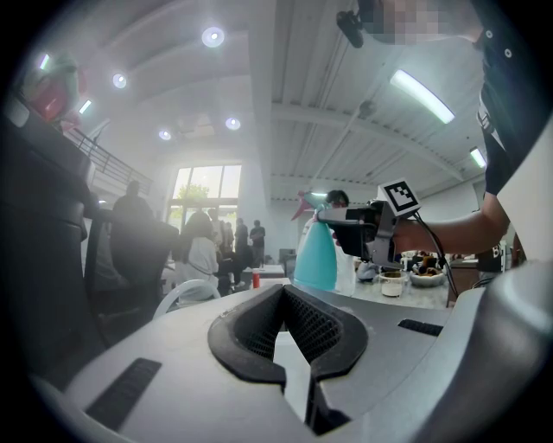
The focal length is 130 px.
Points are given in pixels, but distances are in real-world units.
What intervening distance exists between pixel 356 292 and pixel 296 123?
12.247ft

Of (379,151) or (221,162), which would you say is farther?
(221,162)

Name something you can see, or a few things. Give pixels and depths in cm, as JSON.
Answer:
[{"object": "held bottle", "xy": [315, 252], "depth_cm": 24.1}]

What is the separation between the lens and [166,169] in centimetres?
475.2

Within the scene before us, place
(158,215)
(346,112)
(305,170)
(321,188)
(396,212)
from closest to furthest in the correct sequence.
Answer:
(396,212) < (346,112) < (305,170) < (321,188) < (158,215)

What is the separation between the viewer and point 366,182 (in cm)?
344.1

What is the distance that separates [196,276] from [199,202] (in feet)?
16.942

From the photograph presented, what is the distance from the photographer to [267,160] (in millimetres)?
2220

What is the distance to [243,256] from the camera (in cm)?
334.6

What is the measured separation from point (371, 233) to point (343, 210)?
0.069m

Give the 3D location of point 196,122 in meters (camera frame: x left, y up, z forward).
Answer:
(3.145, 3.771, 3.815)

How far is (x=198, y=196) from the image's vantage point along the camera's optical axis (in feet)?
16.669

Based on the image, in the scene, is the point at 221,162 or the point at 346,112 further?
the point at 221,162

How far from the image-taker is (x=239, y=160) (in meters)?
5.441

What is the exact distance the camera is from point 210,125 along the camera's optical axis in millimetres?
4089

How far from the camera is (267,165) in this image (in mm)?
2379

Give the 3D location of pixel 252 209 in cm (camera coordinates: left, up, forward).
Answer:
(96.9, 40.7, 481.0)

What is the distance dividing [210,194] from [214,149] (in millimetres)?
1908
